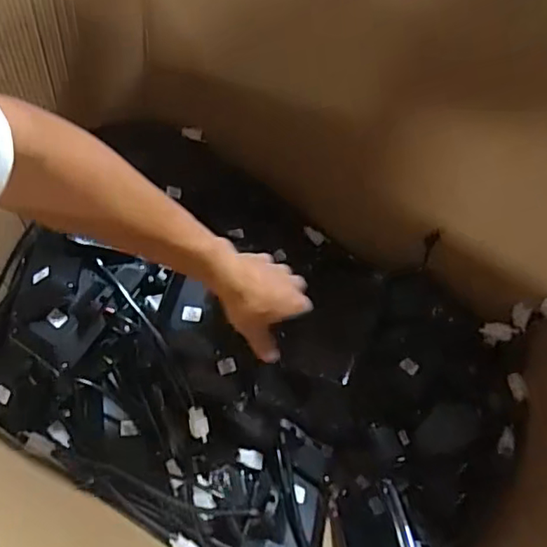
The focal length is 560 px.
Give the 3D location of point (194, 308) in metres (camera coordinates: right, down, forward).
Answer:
(-0.094, 0.038, 0.653)

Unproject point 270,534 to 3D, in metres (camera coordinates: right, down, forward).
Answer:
(-0.010, 0.270, 0.655)

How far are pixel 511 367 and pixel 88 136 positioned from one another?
24.07 inches

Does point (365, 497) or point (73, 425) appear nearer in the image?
point (73, 425)

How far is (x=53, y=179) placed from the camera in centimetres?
38.0

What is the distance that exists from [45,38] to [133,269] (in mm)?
286

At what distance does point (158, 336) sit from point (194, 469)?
164mm

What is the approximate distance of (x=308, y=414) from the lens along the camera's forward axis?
2.373 ft

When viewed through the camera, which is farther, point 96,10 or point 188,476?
point 188,476

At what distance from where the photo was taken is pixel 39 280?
623mm

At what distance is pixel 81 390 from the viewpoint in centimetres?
68.4

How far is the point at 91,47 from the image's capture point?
0.653 metres

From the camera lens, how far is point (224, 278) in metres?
0.515

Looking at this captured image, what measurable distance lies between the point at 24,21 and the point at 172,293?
0.343 m

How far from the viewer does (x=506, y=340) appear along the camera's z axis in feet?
2.531

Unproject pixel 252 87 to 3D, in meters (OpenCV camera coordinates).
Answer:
(-0.030, -0.259, 0.749)

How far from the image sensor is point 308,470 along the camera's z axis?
716 millimetres

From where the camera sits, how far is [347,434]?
0.732 m

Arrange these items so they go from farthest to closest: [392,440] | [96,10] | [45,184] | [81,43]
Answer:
[392,440]
[81,43]
[96,10]
[45,184]

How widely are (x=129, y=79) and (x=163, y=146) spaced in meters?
0.133

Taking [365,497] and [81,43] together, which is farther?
[365,497]

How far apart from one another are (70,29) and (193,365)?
403 mm

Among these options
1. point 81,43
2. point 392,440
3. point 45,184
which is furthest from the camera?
point 392,440
